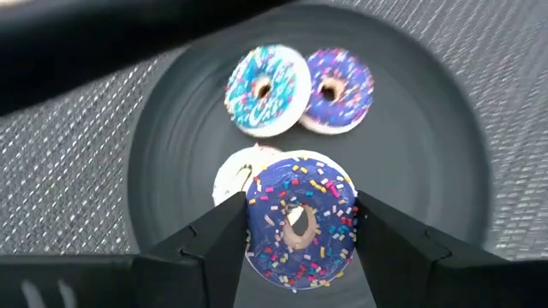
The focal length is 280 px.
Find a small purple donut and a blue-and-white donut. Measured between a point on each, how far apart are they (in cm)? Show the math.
Small purple donut: at (341, 95), depth: about 16.6 cm
Blue-and-white donut: at (301, 261), depth: about 9.4 cm
Gap across the image: about 7.8 cm
Depth gap = 16.6 - 9.4 = 7.2 cm
Total distance = sqrt(gap across the image^2 + depth gap^2) = sqrt(7.8^2 + 7.2^2) = 10.6 cm
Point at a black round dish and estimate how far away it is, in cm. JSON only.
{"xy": [412, 156], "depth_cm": 18.2}
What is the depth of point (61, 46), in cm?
16.7
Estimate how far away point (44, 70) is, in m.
0.164
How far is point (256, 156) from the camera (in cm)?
15.1
